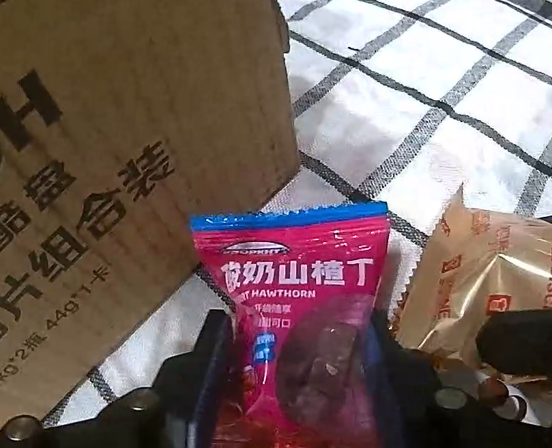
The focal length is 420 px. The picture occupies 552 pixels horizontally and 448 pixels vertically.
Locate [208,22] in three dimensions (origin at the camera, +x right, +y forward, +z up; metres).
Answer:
(-0.016, 0.088, 0.046)

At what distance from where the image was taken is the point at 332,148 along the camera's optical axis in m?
0.169

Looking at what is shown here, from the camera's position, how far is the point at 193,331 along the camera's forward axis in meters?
0.138

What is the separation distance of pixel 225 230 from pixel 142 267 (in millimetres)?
28

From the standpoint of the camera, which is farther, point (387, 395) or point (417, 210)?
point (417, 210)

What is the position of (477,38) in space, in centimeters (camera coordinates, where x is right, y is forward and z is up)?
(11.1, 19.6, 10.2)

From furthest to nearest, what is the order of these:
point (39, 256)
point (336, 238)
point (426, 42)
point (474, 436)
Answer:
point (426, 42) > point (336, 238) > point (39, 256) > point (474, 436)

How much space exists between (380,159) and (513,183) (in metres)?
0.056

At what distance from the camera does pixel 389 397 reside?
82 mm

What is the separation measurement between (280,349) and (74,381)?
0.258 ft

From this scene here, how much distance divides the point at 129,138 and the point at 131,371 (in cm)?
8.4

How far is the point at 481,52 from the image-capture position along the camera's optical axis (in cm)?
18.9

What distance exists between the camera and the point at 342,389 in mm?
102

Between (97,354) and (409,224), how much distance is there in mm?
119

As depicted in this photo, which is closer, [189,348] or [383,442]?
[383,442]

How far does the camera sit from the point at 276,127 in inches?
5.28

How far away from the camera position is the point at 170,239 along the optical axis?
0.125 metres

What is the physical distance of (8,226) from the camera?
0.256 ft

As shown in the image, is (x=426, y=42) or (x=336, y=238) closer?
(x=336, y=238)

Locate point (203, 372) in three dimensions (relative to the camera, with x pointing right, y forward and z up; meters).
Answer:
(-0.017, 0.090, -0.034)

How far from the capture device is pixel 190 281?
14.8 centimetres

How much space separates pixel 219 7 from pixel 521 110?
0.488 feet

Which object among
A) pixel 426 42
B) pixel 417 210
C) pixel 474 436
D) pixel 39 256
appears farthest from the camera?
pixel 426 42
